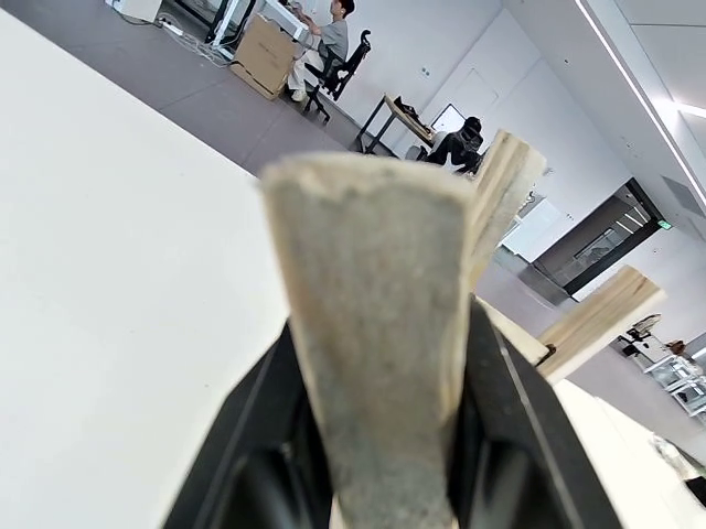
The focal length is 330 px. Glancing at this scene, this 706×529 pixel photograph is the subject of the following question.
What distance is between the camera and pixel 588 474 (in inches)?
2.00

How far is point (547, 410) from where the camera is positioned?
0.055 metres

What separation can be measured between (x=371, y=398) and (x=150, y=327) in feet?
0.772

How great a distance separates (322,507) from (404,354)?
32 mm

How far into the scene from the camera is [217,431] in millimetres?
56

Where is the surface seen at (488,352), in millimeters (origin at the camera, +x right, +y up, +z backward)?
(23, -13, -62)

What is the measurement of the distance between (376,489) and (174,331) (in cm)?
23.1

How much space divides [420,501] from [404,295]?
0.041m

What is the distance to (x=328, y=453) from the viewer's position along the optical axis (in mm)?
61

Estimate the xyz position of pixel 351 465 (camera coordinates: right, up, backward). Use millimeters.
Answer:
(-3, -34, -62)

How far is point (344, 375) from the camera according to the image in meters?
0.056

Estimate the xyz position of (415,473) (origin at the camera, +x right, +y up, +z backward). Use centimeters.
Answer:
(0.9, -3.5, -6.1)

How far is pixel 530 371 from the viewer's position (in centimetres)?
6.0

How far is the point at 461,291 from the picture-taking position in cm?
5.5

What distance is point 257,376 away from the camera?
0.061 m

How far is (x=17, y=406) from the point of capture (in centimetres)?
16.2

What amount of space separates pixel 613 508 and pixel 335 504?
48mm
